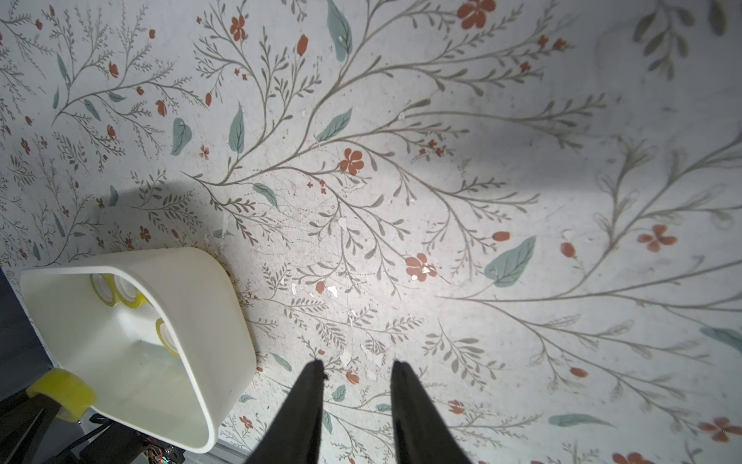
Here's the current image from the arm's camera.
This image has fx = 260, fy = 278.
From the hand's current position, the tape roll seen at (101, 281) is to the left.
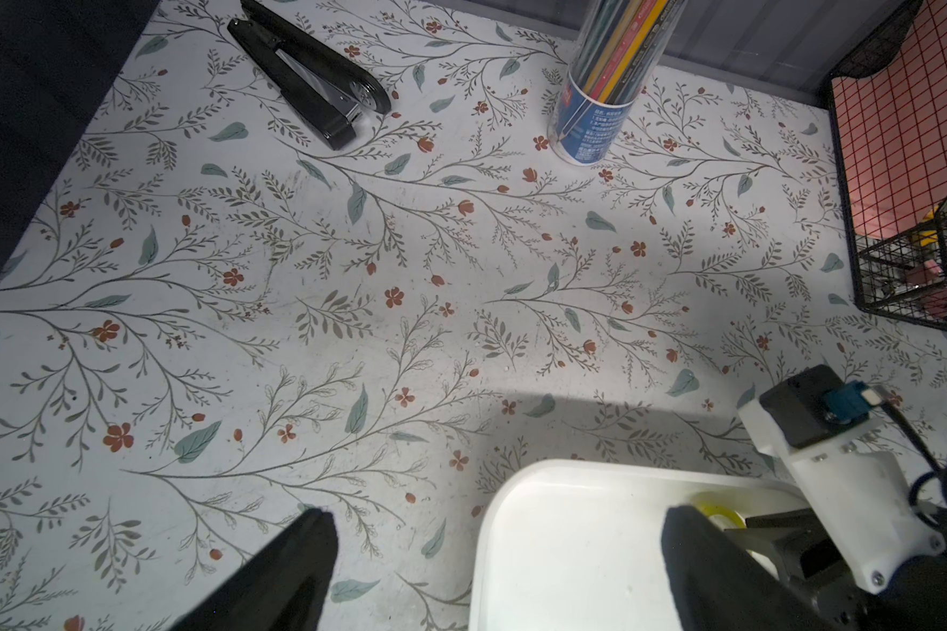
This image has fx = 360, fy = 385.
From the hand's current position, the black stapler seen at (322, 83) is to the left.
